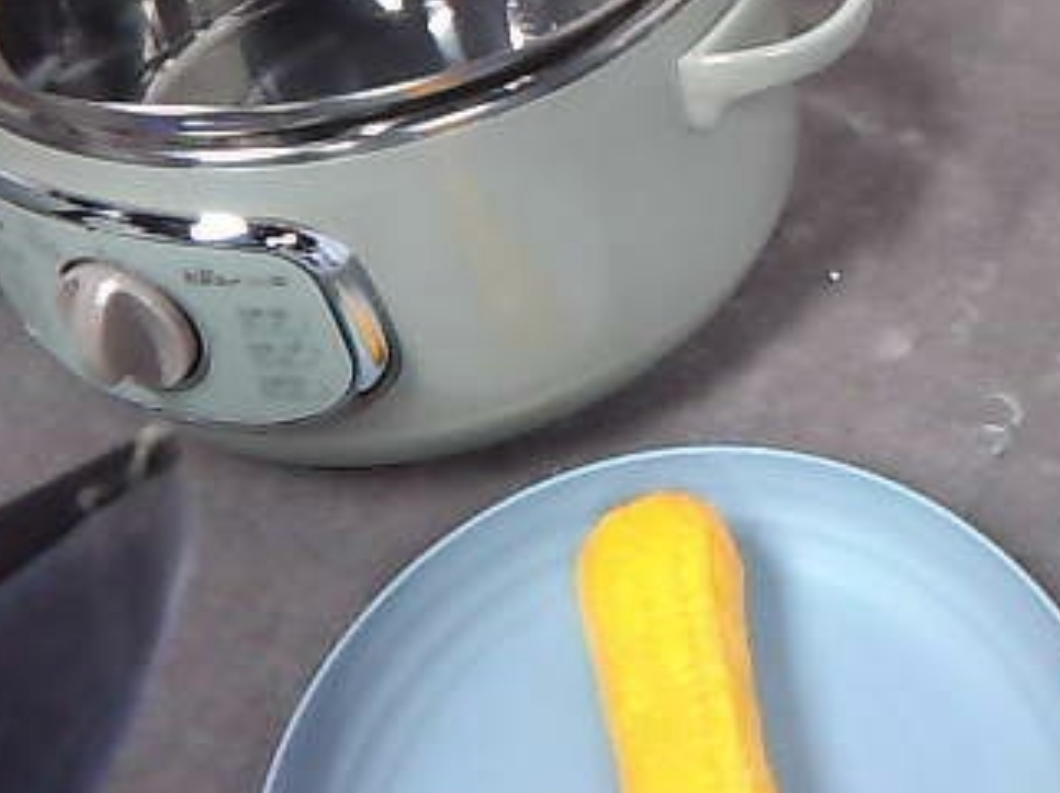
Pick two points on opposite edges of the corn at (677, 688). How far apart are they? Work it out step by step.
Real size ≈ 3.4 cm
Edges: (605, 701), (751, 675)
Apparent size = √((751 - 605)² + (701 - 675)²) = 148 px
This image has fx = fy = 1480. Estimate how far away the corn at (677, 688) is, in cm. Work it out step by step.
Depth = focal length · real size / apparent size = 1480 · 3.4 / 148 = 34.0 cm
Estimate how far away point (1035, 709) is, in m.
0.360
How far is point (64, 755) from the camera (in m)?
0.105
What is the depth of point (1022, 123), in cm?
52.4
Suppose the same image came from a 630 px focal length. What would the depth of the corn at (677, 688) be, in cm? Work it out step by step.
Depth = focal length · real size / apparent size = 630 · 3.4 / 148 = 14.5 cm
